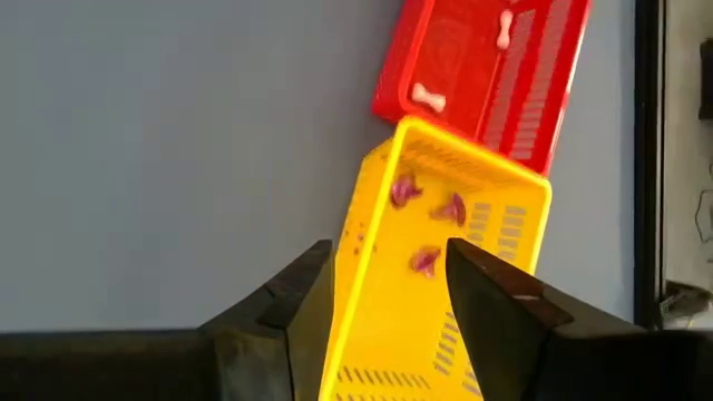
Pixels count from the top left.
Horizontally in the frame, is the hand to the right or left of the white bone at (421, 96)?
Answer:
Left
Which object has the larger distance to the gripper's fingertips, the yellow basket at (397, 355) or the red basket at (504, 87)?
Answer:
The red basket
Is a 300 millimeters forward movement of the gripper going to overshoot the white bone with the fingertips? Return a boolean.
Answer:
True
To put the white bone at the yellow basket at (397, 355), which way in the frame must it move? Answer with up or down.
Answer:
Down
